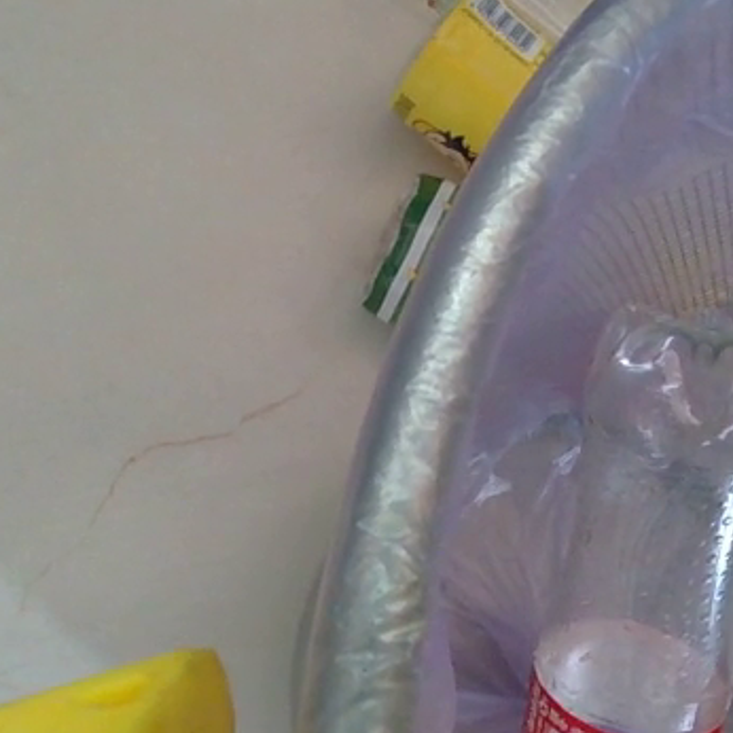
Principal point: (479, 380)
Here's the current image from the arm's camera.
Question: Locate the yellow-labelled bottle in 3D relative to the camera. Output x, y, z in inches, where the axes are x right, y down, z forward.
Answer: -0.2, -4.8, 13.0

